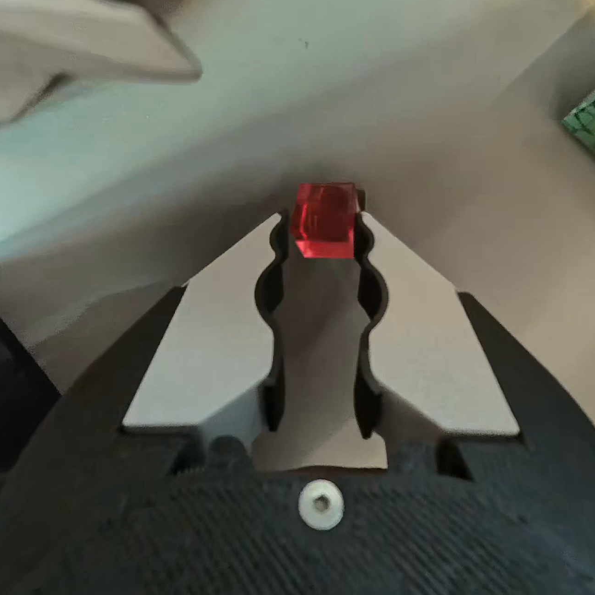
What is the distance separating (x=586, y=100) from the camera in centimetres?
14.0

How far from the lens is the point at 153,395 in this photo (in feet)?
0.240

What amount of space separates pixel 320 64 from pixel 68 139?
0.165 m

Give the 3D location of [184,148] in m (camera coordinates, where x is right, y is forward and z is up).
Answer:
(-0.065, 0.213, 0.089)

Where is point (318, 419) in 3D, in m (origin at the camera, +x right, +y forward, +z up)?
(0.014, 0.220, -0.066)

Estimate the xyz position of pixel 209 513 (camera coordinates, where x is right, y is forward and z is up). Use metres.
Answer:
(-0.011, 0.054, -0.027)

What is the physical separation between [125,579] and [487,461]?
2.04 inches

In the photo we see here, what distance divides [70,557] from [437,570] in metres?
0.044

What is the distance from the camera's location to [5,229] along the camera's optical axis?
258mm

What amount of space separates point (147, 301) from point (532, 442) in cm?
21.9

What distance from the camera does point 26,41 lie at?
0.296ft

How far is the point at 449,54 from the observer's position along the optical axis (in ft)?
0.543

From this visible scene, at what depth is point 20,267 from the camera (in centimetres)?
26.0

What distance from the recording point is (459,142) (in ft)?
0.565

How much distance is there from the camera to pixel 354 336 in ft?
0.675

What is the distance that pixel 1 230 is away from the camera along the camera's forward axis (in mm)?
259

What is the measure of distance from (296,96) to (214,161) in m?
0.060
